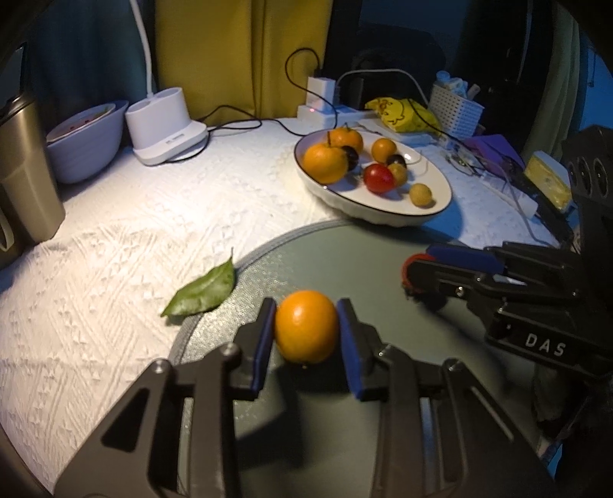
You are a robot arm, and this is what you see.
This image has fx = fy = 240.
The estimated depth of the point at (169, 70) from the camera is 22.8 cm.
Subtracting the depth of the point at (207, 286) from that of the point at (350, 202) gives 3.5 cm.
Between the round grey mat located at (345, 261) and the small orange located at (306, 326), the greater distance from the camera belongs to the round grey mat.
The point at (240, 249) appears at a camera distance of 17.2 cm.
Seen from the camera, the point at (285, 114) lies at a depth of 37.4 cm.
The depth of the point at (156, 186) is 21.3 cm.
